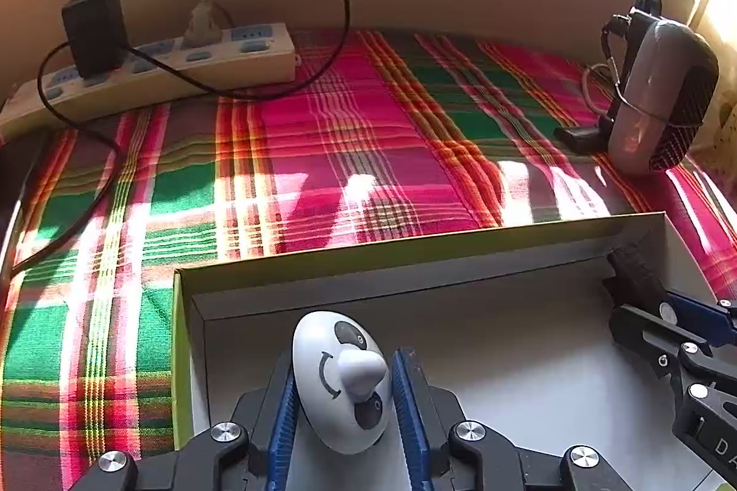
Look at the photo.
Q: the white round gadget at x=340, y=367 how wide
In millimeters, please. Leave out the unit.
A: 26
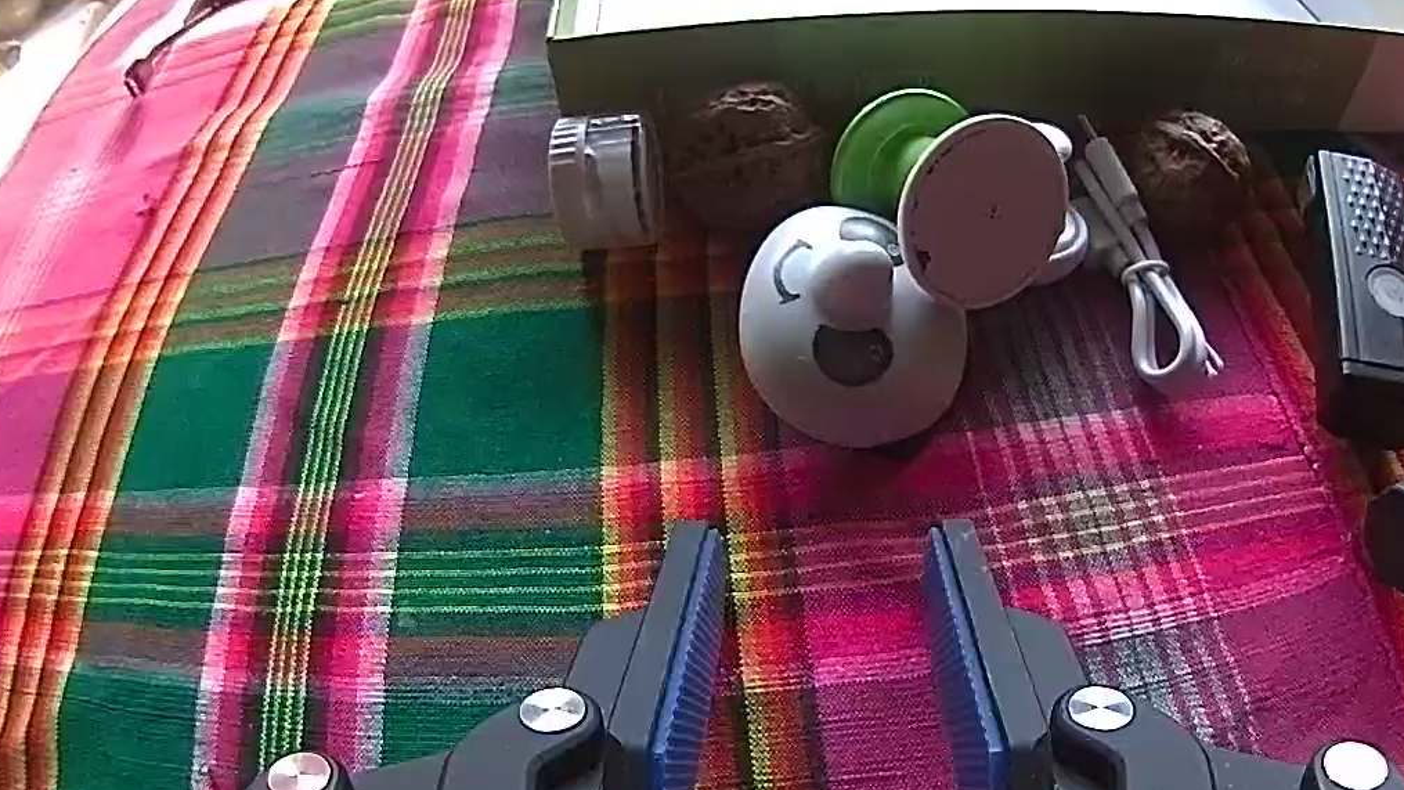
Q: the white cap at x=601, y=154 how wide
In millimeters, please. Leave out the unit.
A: 20
